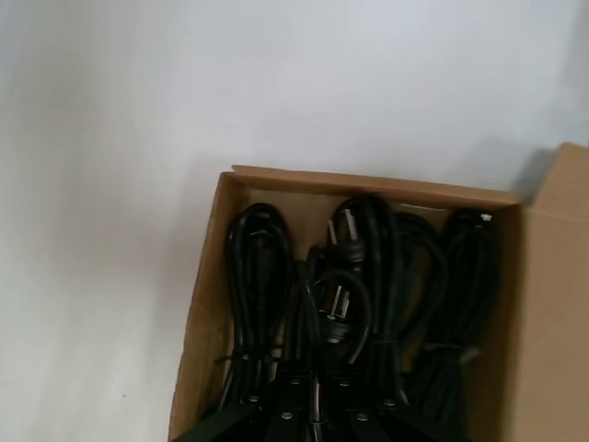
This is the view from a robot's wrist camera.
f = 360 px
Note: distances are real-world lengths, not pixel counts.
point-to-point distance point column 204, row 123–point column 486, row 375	266 mm
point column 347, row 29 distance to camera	278 mm
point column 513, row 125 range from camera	266 mm
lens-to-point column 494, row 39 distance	269 mm
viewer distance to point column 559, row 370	211 mm
